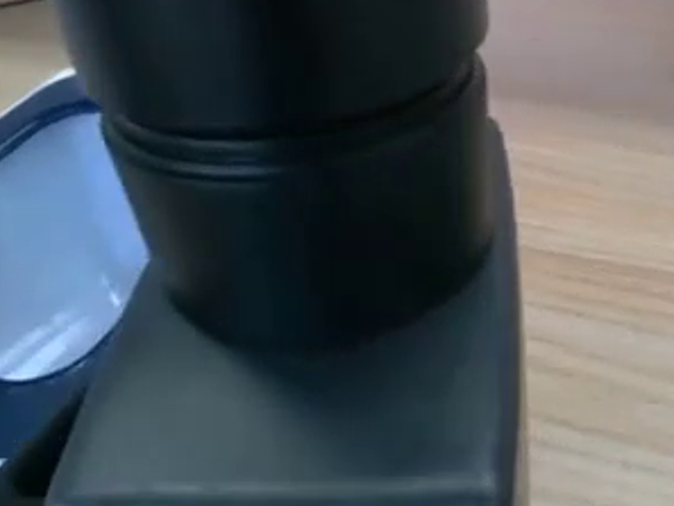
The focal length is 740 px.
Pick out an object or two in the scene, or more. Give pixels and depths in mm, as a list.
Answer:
- dark pump bottle (293, 191): 56 mm

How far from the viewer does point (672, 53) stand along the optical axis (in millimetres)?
307

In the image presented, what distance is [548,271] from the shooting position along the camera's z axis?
21.7 centimetres

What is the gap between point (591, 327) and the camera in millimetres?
195

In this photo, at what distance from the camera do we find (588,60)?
0.315 metres

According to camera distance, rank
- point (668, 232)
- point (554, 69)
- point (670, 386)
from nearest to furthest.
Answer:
point (670, 386) < point (668, 232) < point (554, 69)

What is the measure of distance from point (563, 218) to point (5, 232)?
6.16 inches

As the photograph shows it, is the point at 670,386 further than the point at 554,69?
No

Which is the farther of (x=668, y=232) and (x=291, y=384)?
(x=668, y=232)

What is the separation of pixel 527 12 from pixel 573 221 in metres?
0.167

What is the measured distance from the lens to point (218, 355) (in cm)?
6.5

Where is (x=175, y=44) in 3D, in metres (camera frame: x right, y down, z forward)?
(-0.010, -0.013, 0.051)

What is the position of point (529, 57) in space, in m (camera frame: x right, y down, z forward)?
(0.086, -0.087, 0.324)

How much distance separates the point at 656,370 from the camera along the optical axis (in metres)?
0.179

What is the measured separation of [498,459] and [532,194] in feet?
0.689

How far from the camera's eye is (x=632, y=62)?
30.8 cm

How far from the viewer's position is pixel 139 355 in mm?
67

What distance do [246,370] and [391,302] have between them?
0.043ft
